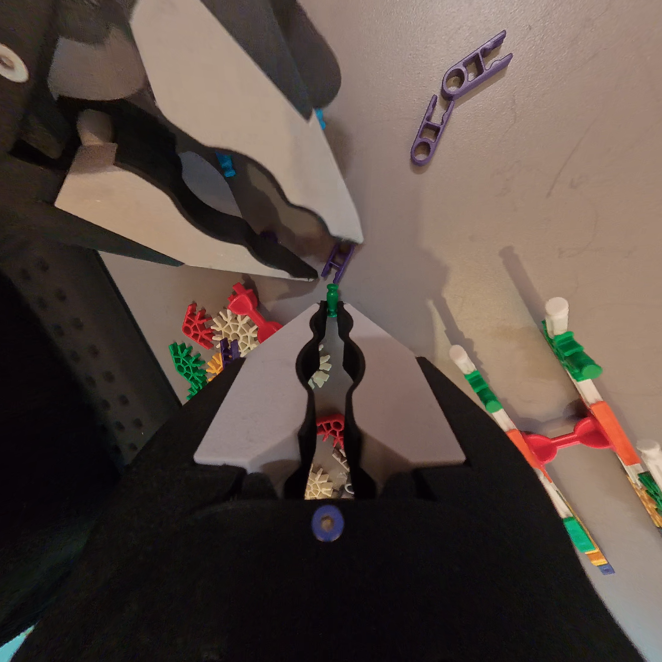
camera depth of the table at [537, 214] (cm) = 11.9
depth at the purple clip at [337, 263] (cm) = 15.1
the red rod at [566, 439] distance from the purple clip at [337, 263] (cm) = 14.6
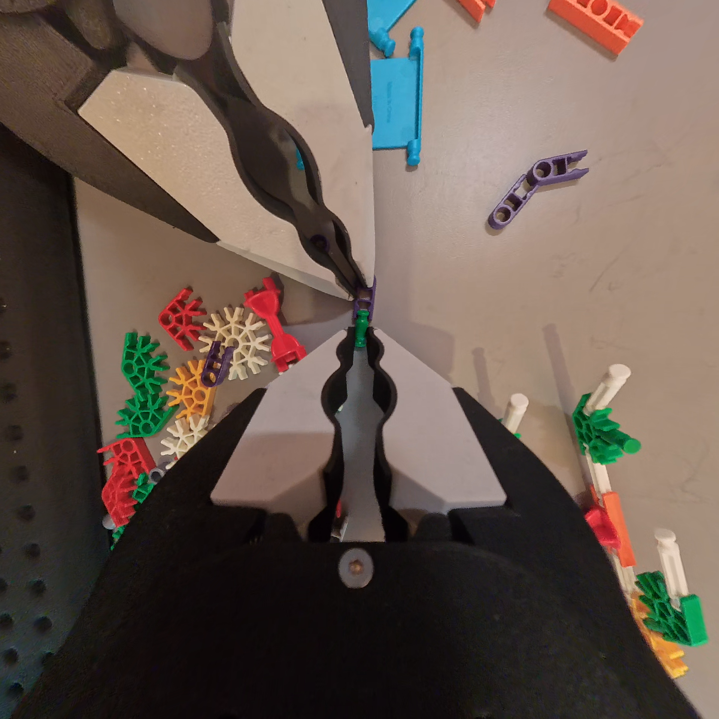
camera depth of the surface at [460, 63] (cm) = 13.9
depth at the black perforated mat at [35, 389] (cm) = 15.4
the black perforated mat at [35, 389] distance from the blue panel at [395, 105] (cm) = 22.7
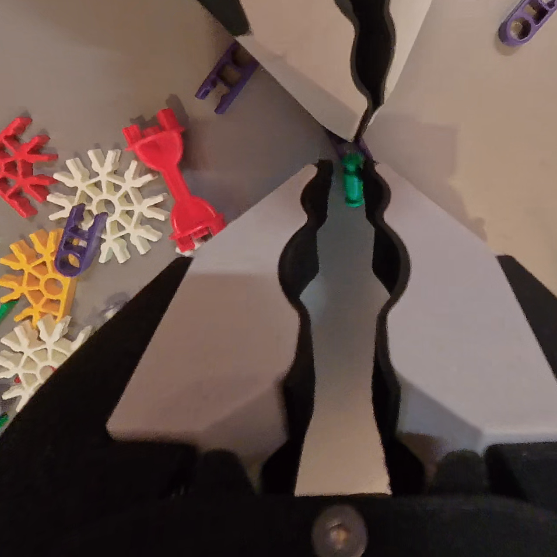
camera depth of the surface at [285, 252] (cm) = 9.6
depth at the surface at [467, 173] (cm) = 14.9
the surface at [266, 323] distance from the surface at [285, 252] (cm) = 1.9
